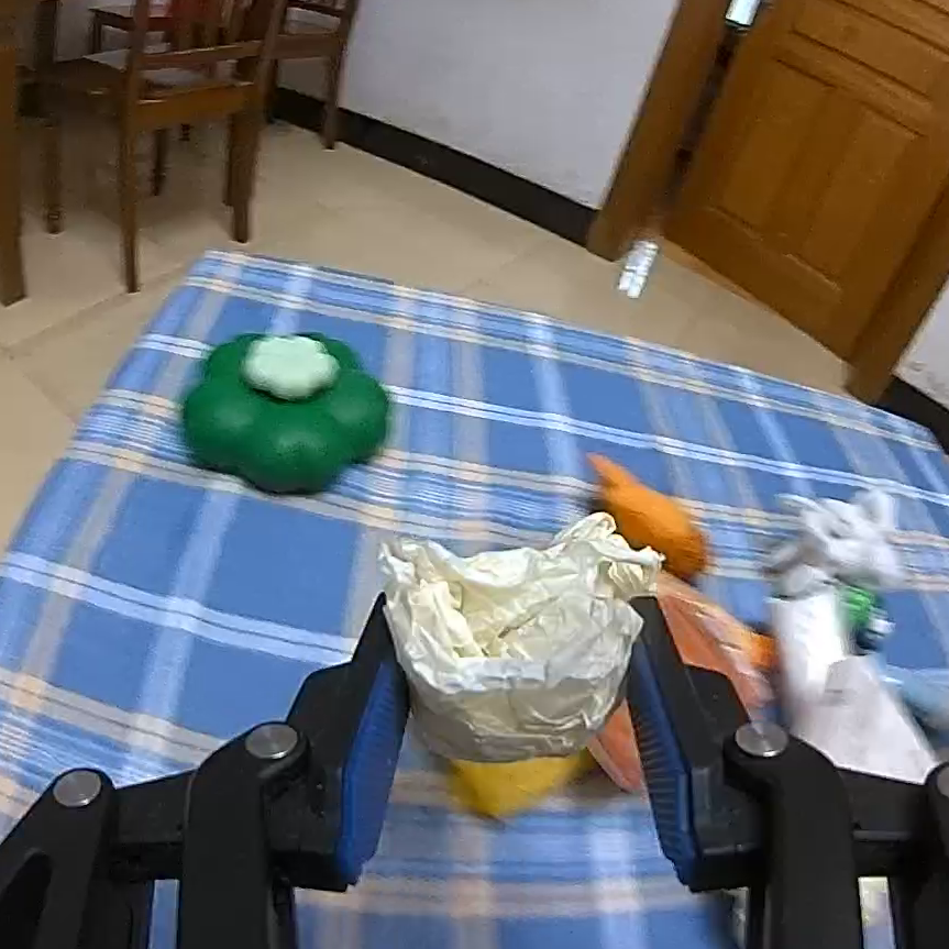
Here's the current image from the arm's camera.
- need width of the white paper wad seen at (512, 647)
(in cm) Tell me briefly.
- I'd estimate 3.8 centimeters.
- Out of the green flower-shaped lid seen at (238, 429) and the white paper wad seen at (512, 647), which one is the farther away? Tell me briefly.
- The green flower-shaped lid, it's more distant.
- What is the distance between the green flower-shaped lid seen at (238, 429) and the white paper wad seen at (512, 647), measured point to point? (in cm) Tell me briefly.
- It comes to 19.7 centimeters.
